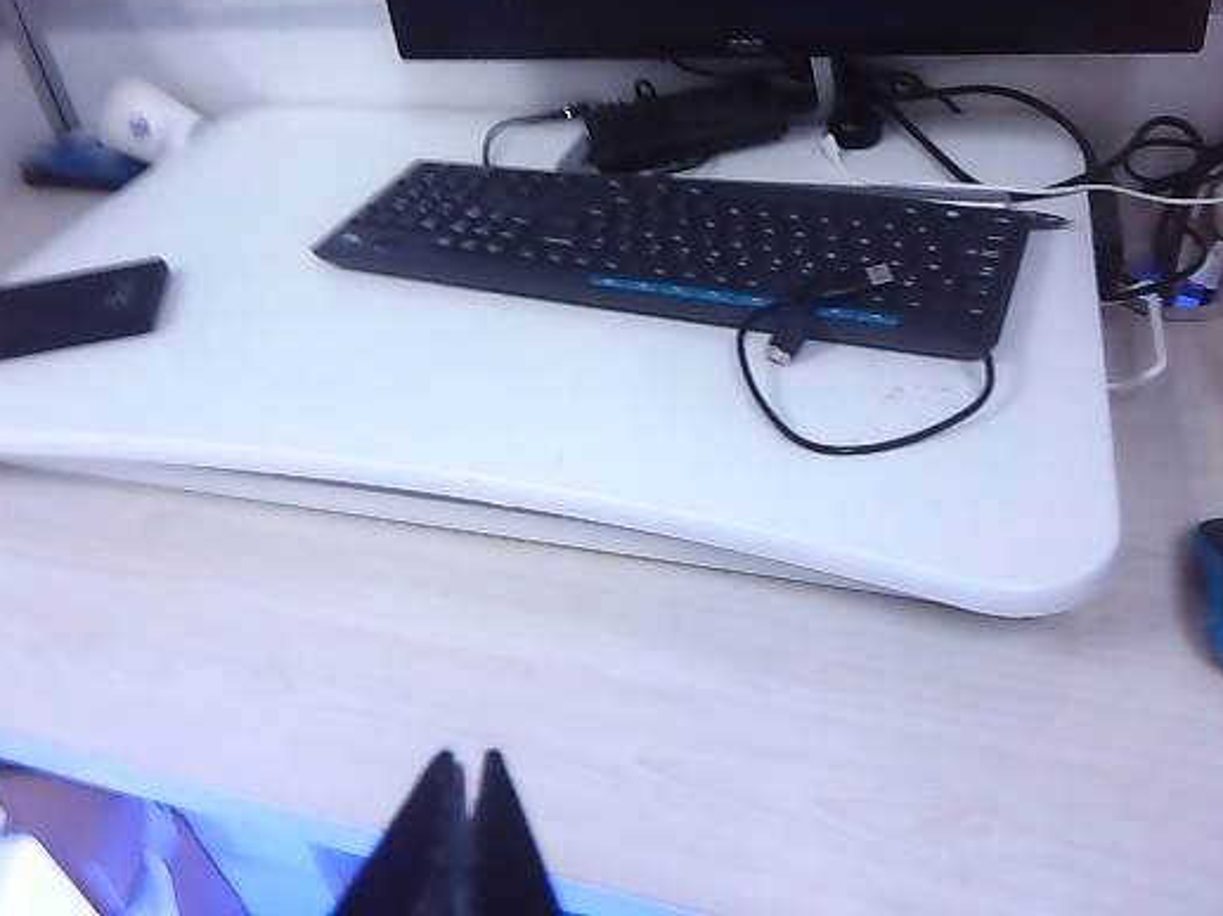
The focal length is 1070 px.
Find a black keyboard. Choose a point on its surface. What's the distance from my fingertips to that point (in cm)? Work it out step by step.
Where the fingertips would meet: pixel (475, 763), depth: about 9.6 cm
Black keyboard: pixel (708, 252), depth: about 64.9 cm
Forward = object depth - fingertip depth = 64.9 - 9.6 = 55.3 cm
Right of the fingertips: about 8.9 cm
Down from the fingertips: about -9.3 cm
Straight-line distance = sqrt(forward^2 + right^2 + down^2) = sqrt(55.3^2 + 8.9^2 + (-9.3)^2) = 56.8 cm
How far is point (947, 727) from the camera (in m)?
0.460
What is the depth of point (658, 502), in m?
0.511
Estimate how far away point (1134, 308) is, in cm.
65.9
